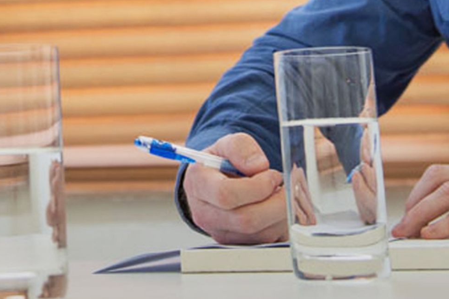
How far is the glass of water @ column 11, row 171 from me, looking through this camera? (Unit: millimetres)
It's roughly 968 mm from the lens.
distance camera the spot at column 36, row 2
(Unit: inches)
Somewhere near 72.2 in.
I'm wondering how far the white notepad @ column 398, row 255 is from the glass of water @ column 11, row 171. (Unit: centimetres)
The distance is about 29.3 cm.
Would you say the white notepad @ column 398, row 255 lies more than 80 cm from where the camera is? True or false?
true
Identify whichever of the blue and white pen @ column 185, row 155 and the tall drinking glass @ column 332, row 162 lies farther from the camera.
Farther: the blue and white pen
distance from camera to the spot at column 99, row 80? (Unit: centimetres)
About 181.6 cm from the camera.
